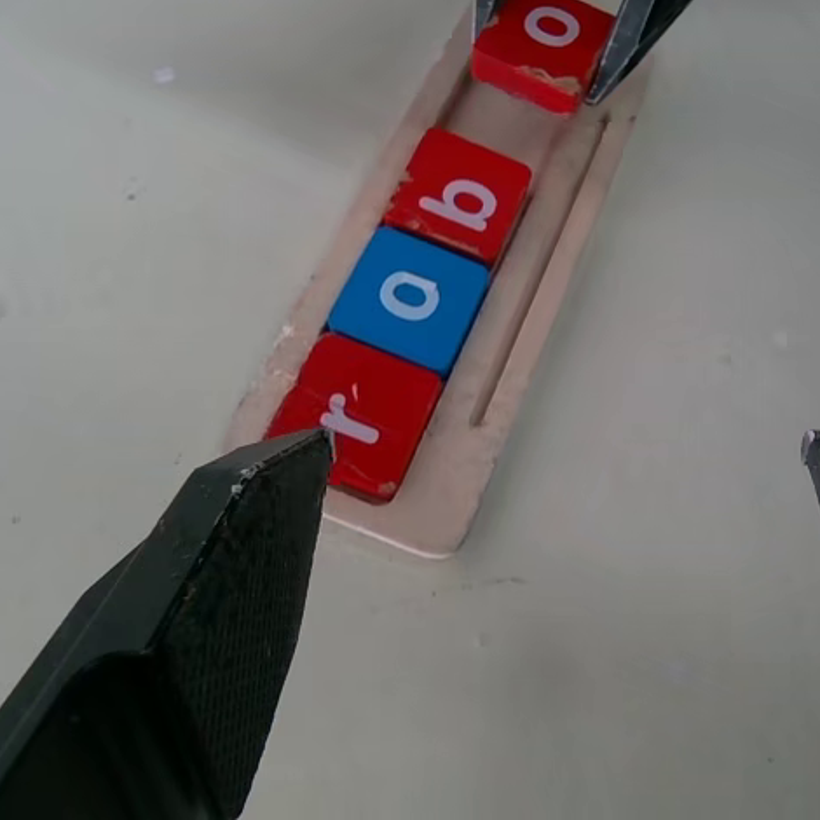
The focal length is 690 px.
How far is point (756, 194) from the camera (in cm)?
20.1
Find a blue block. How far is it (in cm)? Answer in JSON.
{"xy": [409, 300], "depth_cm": 16.5}
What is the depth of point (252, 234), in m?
0.178
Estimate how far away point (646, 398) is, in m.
0.175
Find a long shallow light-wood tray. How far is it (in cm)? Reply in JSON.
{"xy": [571, 156], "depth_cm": 19.5}
